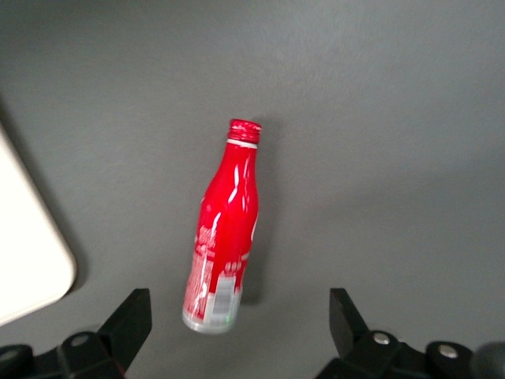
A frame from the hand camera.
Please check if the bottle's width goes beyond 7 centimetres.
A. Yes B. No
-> B. No
